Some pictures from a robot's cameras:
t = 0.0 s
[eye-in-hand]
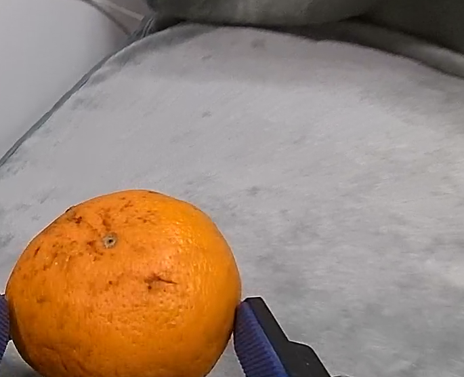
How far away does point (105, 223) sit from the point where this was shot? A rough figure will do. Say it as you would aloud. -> eleven centimetres
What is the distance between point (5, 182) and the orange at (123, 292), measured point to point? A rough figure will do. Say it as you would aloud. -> twenty-six centimetres
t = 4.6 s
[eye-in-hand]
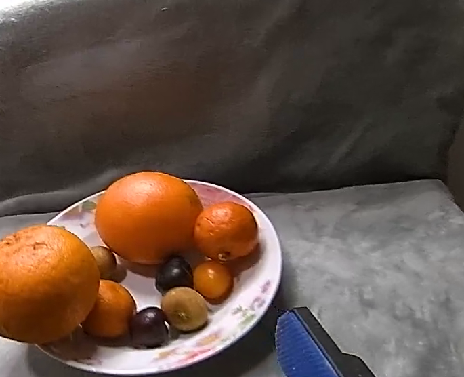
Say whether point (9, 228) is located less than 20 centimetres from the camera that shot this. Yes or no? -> no
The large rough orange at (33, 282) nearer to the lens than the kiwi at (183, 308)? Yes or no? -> yes
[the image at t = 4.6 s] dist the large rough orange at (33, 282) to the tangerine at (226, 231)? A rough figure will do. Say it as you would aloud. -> twelve centimetres
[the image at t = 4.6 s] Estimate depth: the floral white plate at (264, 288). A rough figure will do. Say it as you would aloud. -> twenty-four centimetres
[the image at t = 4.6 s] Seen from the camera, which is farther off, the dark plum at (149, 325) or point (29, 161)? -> point (29, 161)
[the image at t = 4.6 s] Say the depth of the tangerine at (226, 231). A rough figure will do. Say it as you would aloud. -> twenty-five centimetres
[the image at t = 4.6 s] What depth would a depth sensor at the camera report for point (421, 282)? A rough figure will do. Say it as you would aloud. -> twenty-seven centimetres
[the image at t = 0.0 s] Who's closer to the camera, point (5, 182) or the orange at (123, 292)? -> the orange at (123, 292)
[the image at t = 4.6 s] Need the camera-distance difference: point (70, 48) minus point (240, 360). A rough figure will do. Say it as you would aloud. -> six centimetres
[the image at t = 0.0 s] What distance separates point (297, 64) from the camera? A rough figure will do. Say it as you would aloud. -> thirty centimetres
